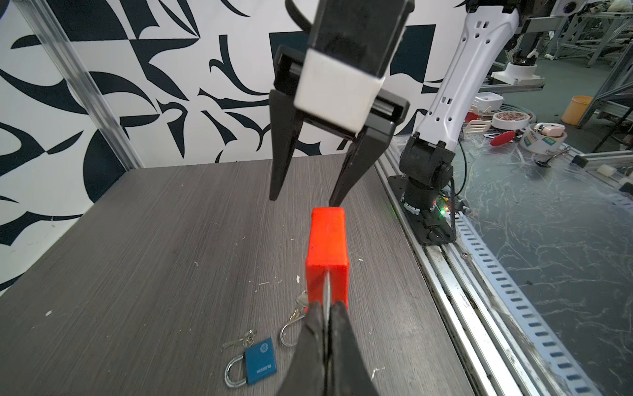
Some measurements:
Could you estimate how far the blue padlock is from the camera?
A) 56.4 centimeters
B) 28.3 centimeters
B
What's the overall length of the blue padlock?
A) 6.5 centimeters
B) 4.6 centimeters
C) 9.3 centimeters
A
